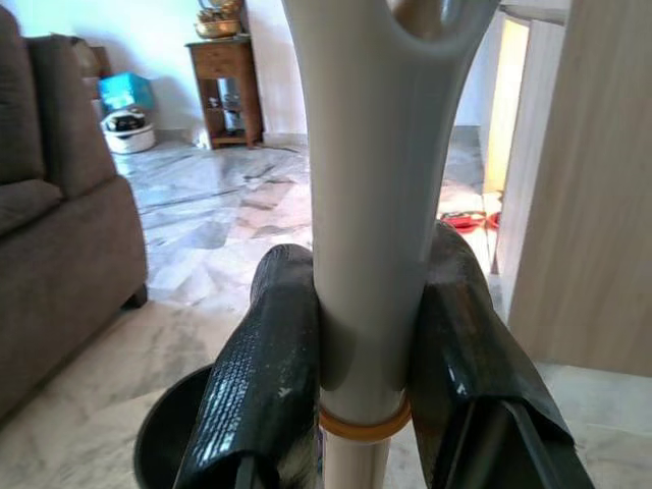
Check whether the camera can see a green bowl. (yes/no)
No.
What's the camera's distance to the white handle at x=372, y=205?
Approximately 6.2 centimeters.
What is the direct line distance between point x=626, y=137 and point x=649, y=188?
Approximately 11.4 centimeters.
